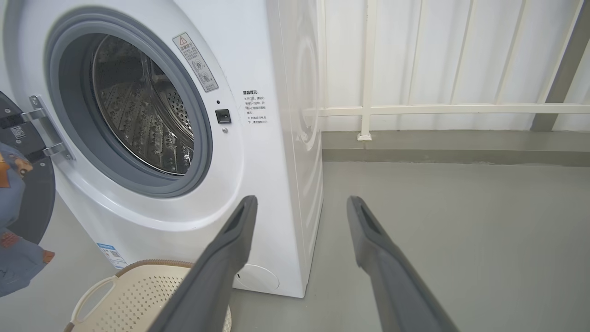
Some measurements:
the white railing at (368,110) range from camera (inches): 40.9
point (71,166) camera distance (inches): 18.6
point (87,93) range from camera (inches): 17.0
